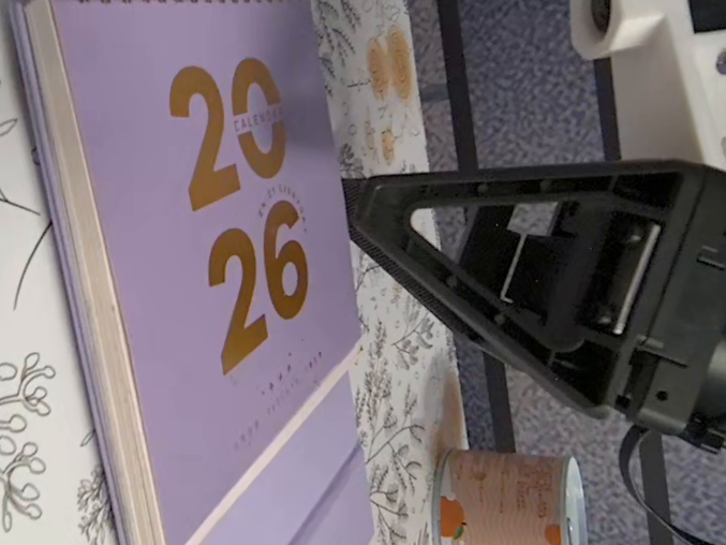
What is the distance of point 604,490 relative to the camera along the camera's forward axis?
55.5 centimetres

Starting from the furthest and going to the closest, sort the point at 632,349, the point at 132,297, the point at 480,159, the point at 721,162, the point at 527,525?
the point at 480,159 > the point at 527,525 > the point at 721,162 > the point at 632,349 > the point at 132,297

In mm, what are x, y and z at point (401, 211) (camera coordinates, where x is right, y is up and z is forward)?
(8, 17, 221)

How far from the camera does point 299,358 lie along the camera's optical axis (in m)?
0.250

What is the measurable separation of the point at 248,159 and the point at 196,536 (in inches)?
4.09

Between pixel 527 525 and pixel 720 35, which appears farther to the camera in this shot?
pixel 527 525

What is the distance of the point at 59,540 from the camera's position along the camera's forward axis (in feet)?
0.514

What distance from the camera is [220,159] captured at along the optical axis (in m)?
0.206

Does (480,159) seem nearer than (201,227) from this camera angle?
No

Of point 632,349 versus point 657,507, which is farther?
point 657,507

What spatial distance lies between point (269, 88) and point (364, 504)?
170 mm

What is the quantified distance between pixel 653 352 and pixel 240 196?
0.374 feet

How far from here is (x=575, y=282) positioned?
8.81 inches

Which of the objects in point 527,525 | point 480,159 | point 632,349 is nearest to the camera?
point 632,349

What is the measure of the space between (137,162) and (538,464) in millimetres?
319

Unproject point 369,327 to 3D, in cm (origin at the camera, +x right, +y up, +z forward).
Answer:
(-0.1, -2.3, 35.3)

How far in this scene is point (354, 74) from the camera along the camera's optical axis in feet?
1.184

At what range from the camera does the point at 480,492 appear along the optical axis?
0.418 metres

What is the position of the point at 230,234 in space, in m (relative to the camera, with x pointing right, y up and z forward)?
(-0.039, 0.010, 0.208)

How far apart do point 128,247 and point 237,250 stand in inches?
2.03

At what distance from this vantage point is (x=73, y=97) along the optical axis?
147 millimetres

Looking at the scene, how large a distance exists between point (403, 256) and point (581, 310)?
47 millimetres

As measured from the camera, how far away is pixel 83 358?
165mm
